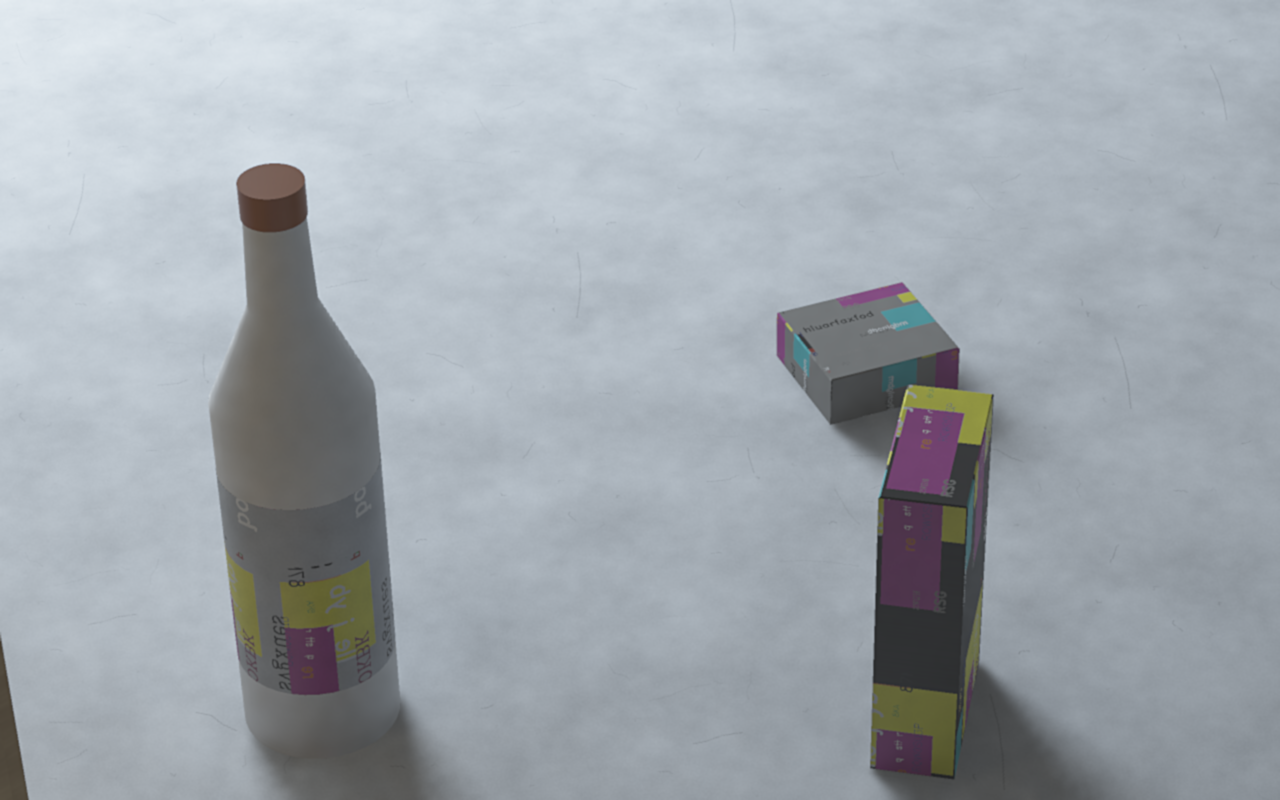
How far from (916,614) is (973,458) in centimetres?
7.6

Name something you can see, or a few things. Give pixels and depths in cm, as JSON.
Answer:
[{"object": "box", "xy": [930, 580], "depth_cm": 147.9}]

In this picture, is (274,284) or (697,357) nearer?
(274,284)

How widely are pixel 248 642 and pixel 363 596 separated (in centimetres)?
6.2

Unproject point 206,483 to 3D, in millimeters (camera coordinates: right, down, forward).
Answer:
(-231, 45, 1746)

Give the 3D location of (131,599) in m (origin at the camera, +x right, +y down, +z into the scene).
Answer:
(-0.259, 0.102, 1.667)

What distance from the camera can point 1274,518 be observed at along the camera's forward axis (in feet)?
5.592

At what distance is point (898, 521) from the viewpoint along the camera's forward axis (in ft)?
4.802

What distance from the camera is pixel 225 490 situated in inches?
58.80

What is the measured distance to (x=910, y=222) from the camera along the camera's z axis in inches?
76.49

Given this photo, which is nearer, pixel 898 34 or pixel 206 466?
pixel 206 466

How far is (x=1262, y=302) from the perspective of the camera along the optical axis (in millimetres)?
1867

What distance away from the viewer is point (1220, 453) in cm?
175.1

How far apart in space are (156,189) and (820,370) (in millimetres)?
461

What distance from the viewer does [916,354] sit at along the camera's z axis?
70.02 inches

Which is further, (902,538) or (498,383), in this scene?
(498,383)

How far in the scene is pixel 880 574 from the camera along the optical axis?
1.483 m

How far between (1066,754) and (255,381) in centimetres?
42.7
